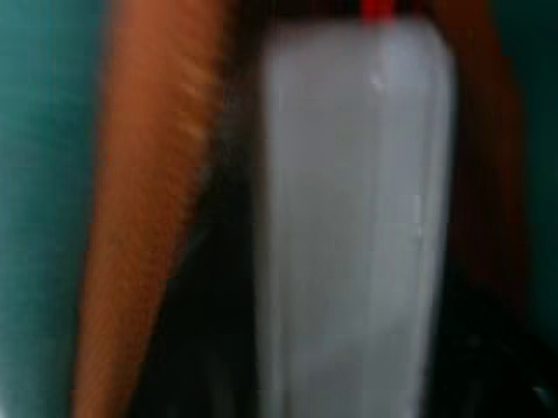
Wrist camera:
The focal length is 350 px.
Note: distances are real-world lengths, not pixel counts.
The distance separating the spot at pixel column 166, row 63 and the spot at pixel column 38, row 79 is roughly 2 centimeters.
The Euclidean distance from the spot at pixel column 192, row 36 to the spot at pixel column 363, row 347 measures 6 centimeters.
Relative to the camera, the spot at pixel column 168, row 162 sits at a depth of 5 centimeters.
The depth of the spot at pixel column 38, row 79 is 5 centimeters.
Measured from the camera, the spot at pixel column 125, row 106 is 4 centimeters away.
